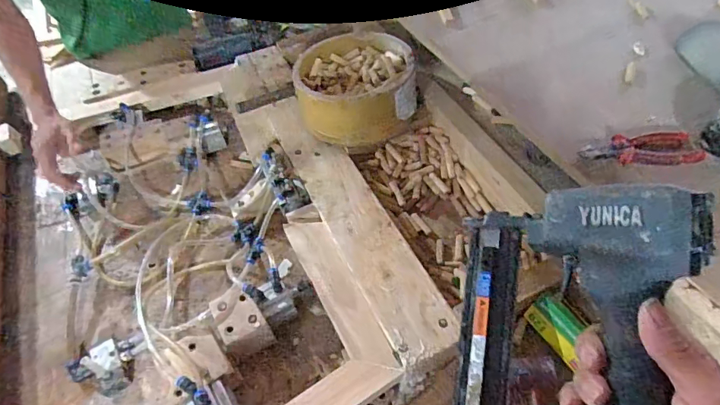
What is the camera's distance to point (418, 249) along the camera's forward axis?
76.0cm

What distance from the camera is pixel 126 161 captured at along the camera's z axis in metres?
0.914

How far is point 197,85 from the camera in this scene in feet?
3.385

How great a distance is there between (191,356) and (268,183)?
1.027 ft

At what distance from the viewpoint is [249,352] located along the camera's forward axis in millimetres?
634

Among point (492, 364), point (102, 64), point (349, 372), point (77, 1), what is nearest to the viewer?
point (492, 364)

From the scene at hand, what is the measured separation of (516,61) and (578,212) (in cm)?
54.8

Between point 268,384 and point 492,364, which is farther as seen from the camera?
point 268,384

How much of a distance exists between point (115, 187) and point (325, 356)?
0.558 meters

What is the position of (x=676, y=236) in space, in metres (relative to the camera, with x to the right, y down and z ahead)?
(0.212, 0.023, 0.304)

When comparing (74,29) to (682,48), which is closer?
(682,48)

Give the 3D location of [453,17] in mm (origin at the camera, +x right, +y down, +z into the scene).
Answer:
(178, -352, 863)

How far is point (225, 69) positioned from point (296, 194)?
0.428 meters

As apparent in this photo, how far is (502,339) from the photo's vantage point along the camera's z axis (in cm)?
36.3

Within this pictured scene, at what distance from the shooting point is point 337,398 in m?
0.597

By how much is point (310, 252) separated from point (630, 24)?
722 mm

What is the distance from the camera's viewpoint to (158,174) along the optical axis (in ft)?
3.039

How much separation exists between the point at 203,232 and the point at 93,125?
37.9 cm

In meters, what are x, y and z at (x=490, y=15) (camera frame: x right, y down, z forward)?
(0.251, -0.360, 0.874)

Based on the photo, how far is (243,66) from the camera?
3.440 ft

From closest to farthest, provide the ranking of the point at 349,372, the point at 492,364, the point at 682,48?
the point at 492,364 → the point at 349,372 → the point at 682,48

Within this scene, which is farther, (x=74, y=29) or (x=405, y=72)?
(x=74, y=29)

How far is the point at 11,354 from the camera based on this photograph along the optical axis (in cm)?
70.2
